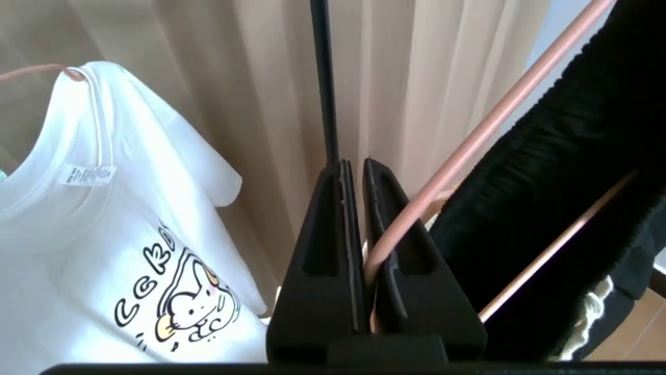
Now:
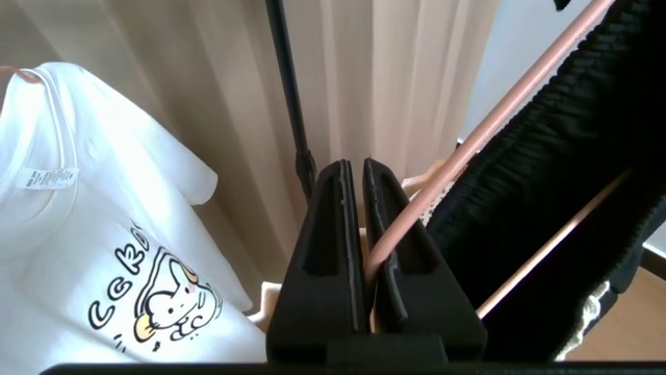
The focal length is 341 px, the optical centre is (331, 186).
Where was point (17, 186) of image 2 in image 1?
[58, 182]
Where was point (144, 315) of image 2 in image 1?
[165, 315]
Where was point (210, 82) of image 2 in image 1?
[243, 86]
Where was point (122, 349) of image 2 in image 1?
[143, 348]
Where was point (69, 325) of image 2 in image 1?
[97, 322]
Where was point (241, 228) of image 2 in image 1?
[261, 231]
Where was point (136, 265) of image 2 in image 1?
[162, 265]
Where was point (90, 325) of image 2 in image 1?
[115, 322]
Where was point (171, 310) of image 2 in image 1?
[191, 312]
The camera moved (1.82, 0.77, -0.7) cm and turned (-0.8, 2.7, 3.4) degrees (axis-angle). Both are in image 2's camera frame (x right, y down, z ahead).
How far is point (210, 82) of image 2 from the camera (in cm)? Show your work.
In image 1: (243, 86)
Lens distortion: small
Corrected for the turn = (243, 86) rotated by (0.8, -2.7, -3.4) degrees = (219, 85)
Shift in x = 219 - 210 = 9 px, too small to triangulate
Depth by eye ≈ 59.5 cm
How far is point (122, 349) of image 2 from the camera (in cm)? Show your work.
In image 1: (143, 348)
Lens distortion: small
Corrected for the turn = (143, 348) rotated by (0.8, -2.7, -3.4) degrees = (133, 358)
Shift in x = 133 - 122 = 11 px
Pixels from centre = 133 - 331 = -198 px
Depth = (focal length · move right - pixels from centre · move ahead) / shift = (341 · 1.82 - (-198) · (-0.7)) / 11 = (620.62 - 138.6) / 11 = 482.02 / 11 = 43.8 cm
